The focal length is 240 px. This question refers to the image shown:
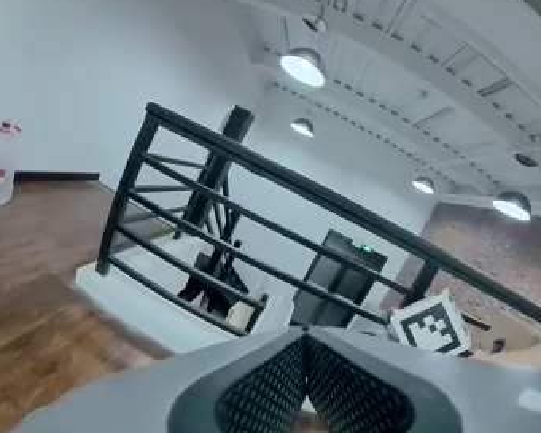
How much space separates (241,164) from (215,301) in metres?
4.62

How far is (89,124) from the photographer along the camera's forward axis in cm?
201.5

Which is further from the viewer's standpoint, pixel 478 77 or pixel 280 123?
pixel 280 123

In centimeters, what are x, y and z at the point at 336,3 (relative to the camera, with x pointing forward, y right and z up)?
(216.6, 69.0, 247.0)

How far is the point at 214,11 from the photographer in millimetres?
2486

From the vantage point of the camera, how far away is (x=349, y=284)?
666.3 cm

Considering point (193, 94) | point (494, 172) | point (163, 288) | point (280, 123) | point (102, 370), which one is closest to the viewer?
point (102, 370)

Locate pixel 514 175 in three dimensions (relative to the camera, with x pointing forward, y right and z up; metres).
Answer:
(3.235, 4.664, 0.792)

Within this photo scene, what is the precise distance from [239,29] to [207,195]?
354.3 centimetres

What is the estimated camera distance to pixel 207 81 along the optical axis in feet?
11.10

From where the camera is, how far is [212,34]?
9.073 ft

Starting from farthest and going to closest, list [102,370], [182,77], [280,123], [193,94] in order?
1. [280,123]
2. [193,94]
3. [182,77]
4. [102,370]

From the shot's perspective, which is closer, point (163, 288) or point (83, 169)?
point (163, 288)

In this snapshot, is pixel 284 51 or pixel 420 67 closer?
pixel 420 67

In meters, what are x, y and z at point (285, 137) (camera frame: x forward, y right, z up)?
(5.822, 0.353, 1.968)

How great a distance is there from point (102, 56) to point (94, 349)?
7.368 ft

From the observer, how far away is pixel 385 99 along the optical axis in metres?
3.79

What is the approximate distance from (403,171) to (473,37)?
471.0 cm

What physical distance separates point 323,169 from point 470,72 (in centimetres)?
400.4

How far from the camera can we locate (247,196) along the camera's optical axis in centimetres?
603.0

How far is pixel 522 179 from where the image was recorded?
3.11 metres

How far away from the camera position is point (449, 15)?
121.9 cm

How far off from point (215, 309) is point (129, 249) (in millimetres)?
3820
